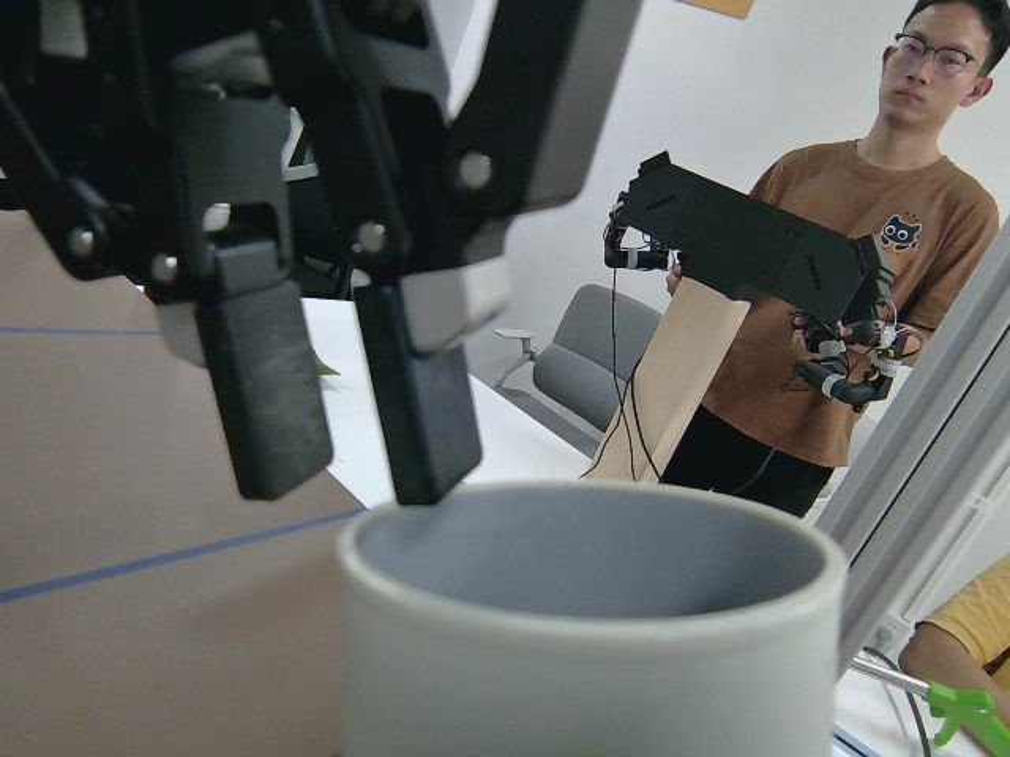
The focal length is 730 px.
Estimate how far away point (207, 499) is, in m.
0.675
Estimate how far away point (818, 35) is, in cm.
226.1
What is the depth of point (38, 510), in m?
0.579
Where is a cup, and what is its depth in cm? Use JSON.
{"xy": [625, 571], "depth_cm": 16.1}
